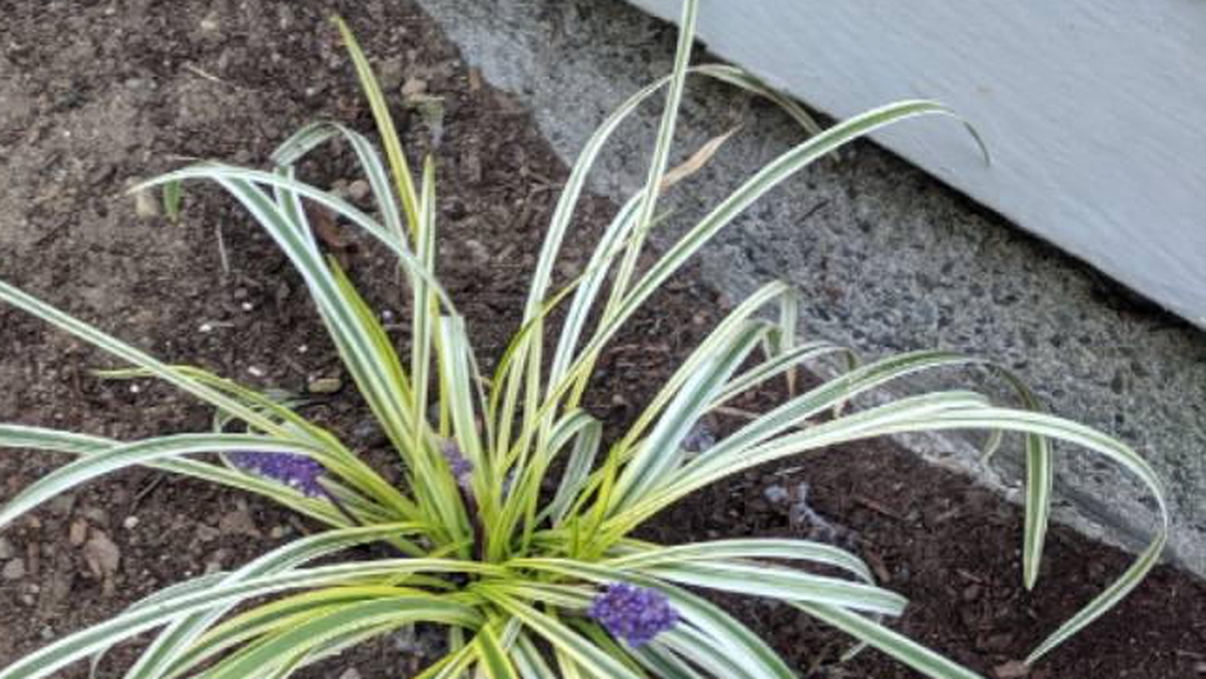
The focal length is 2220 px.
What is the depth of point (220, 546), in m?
0.882
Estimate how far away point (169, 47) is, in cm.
101.0
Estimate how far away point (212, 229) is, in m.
0.965
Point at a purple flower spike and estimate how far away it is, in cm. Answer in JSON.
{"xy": [286, 469], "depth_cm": 77.0}
